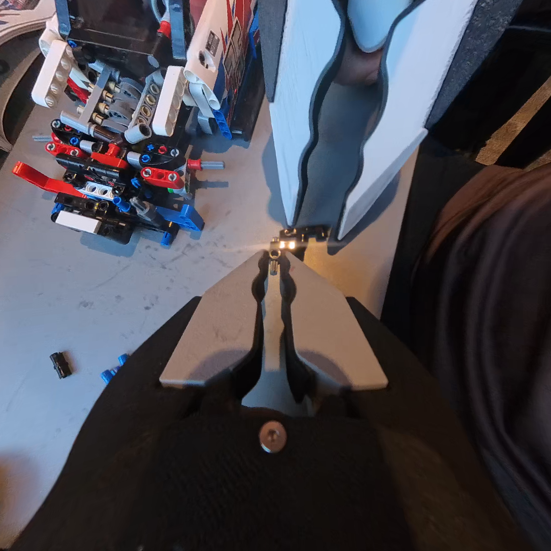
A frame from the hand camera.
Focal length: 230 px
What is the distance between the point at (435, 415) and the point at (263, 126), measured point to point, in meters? 0.193 m.
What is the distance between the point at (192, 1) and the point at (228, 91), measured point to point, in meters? 0.057 m.
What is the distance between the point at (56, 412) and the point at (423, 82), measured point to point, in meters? 0.254 m.
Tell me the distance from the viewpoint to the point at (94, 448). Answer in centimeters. 5.1 cm.
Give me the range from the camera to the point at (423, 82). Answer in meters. 0.093 m.
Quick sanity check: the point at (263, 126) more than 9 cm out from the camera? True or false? True.
